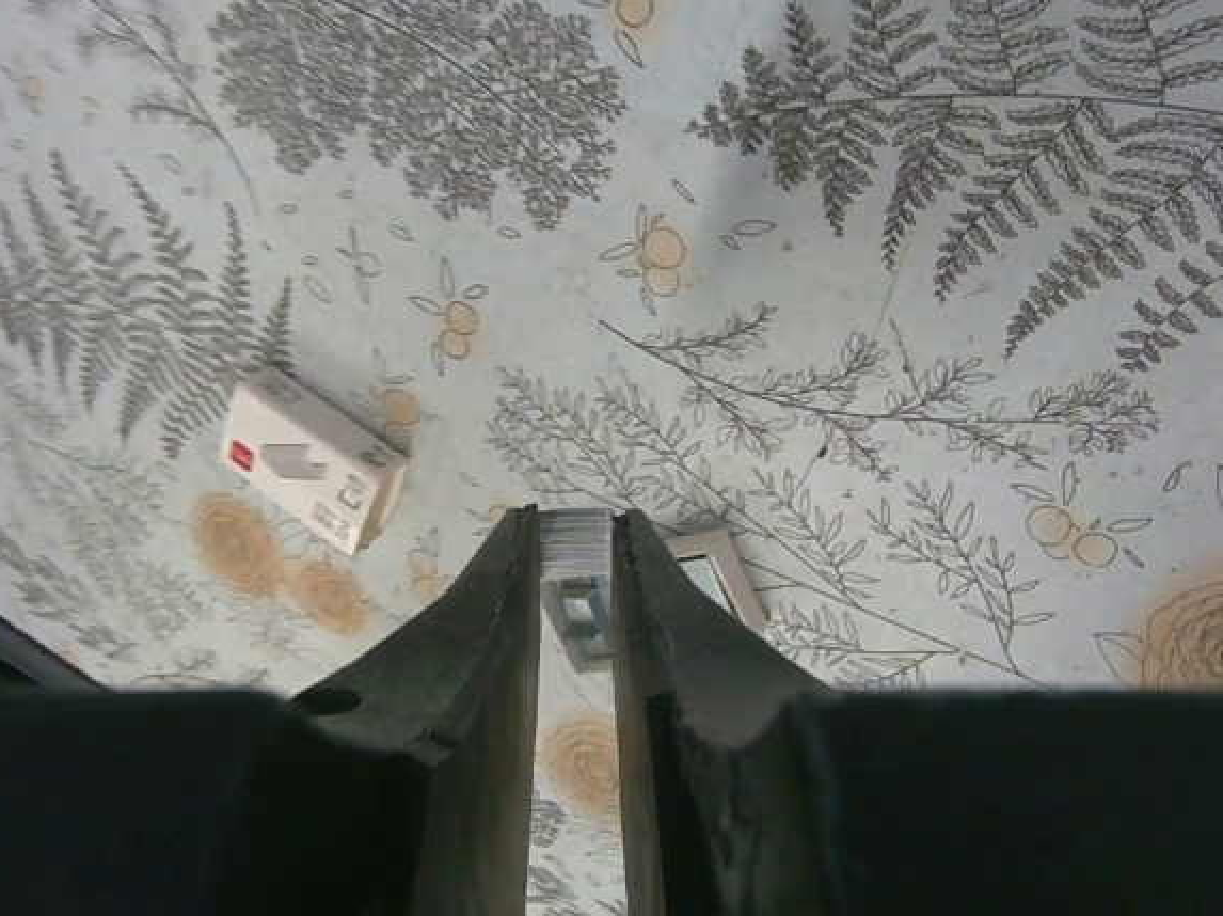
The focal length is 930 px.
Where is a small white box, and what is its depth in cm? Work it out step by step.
Location: (306, 455)
Edge pixels: (232, 406), (389, 515)
Span in pixels = √((389 − 232)² + (515 − 406)²) = 191 px
Actual span ≈ 5.7 cm
Depth = focal length × actual span ÷ span in pixels = 930 × 5.7 ÷ 191 = 27.8 cm
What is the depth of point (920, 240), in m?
0.192
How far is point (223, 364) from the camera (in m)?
0.292
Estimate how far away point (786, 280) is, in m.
0.207
